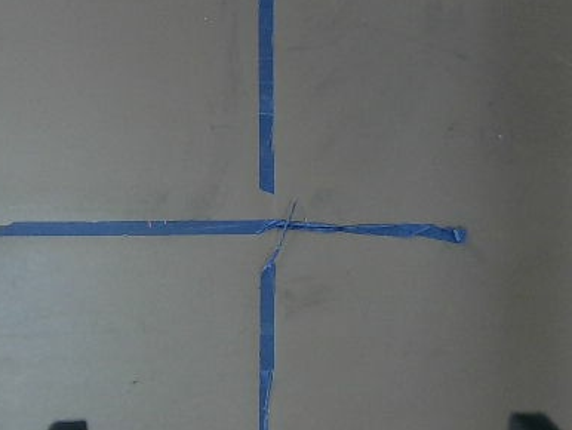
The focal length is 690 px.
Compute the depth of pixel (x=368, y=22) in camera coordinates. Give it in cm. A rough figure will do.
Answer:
46 cm.
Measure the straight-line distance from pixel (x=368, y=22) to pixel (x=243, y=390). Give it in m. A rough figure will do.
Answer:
0.27 m.
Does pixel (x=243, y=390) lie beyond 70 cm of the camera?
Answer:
No.
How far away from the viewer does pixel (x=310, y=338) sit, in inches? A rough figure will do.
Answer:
19 in.
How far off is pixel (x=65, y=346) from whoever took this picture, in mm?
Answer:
475 mm.
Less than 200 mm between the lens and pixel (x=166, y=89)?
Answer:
No.
